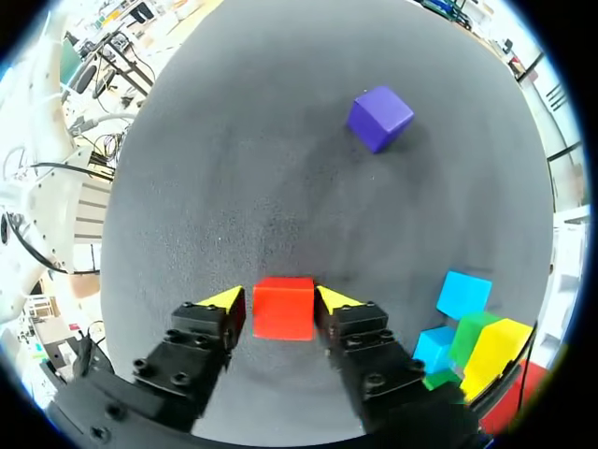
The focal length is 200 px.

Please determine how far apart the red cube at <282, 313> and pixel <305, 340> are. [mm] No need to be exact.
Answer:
The distance is about 49 mm.
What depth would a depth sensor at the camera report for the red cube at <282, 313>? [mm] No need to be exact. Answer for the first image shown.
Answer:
85 mm from the camera.
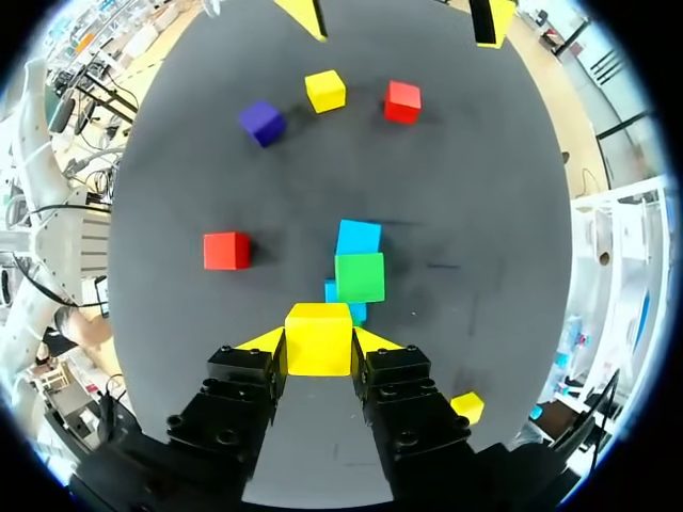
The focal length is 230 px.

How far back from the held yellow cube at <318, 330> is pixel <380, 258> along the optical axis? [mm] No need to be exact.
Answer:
Around 39 mm, I think.
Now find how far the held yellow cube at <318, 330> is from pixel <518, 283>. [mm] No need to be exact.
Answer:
Just about 240 mm.
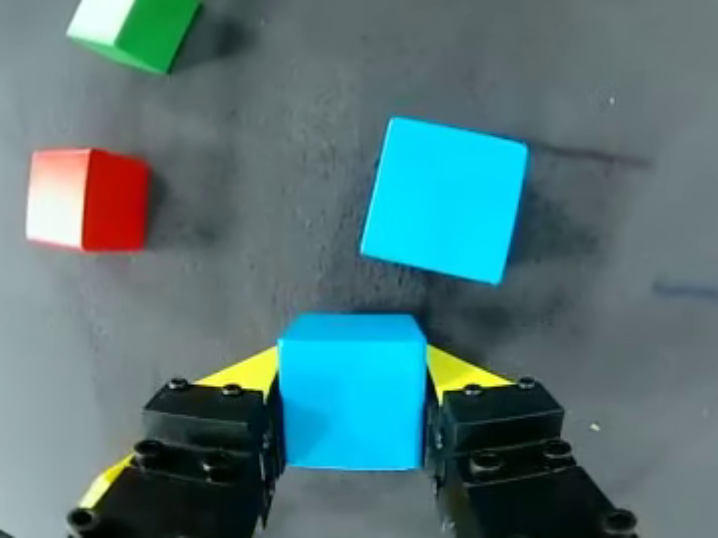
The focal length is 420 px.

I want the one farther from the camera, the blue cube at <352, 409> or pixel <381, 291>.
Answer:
Pixel <381, 291> is deeper.
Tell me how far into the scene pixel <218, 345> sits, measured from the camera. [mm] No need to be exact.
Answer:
The camera is 127 mm from pixel <218, 345>.
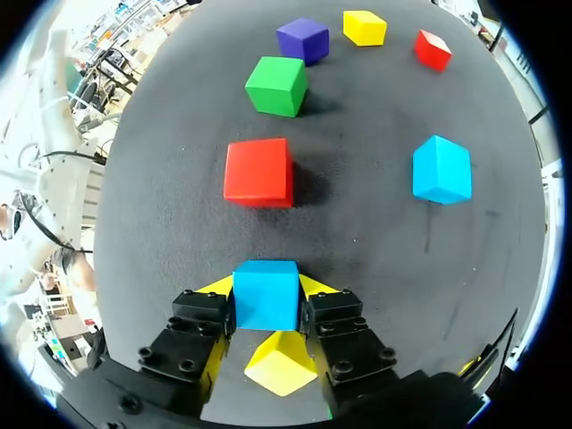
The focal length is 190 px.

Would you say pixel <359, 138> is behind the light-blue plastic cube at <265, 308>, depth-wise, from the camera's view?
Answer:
Yep
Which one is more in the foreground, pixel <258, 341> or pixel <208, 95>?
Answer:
The nearer one is pixel <258, 341>.
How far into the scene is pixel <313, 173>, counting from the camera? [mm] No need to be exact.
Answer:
About 111 mm.
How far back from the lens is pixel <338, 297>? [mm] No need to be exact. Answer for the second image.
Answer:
Maybe 135 mm.
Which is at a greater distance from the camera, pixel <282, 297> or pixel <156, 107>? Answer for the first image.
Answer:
Pixel <156, 107>, I'd say.
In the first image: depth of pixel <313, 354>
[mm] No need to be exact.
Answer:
Approximately 112 mm.
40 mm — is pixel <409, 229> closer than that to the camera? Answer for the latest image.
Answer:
Nope
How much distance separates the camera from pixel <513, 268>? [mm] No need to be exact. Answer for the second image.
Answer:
About 187 mm from the camera.
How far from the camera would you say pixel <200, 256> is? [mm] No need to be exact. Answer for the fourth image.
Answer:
120 mm, roughly.
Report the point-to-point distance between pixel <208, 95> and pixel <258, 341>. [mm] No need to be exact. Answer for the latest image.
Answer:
Close to 198 mm.
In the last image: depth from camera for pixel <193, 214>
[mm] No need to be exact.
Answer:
About 125 mm.
